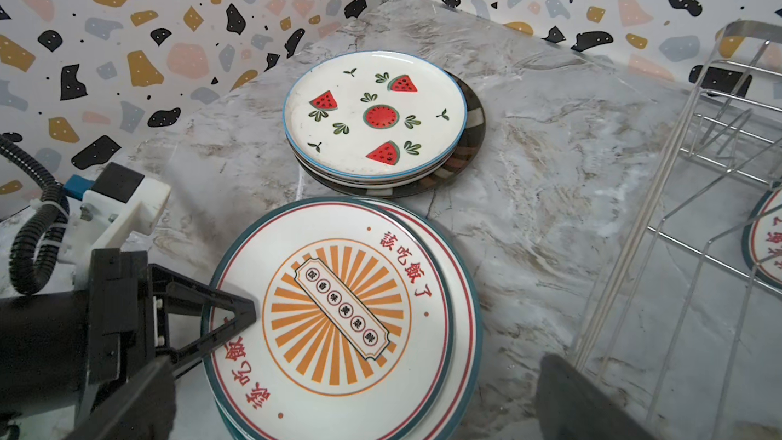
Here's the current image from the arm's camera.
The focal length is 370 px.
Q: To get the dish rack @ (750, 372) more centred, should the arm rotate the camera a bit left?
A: no
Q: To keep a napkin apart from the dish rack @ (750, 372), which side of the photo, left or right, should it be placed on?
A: left
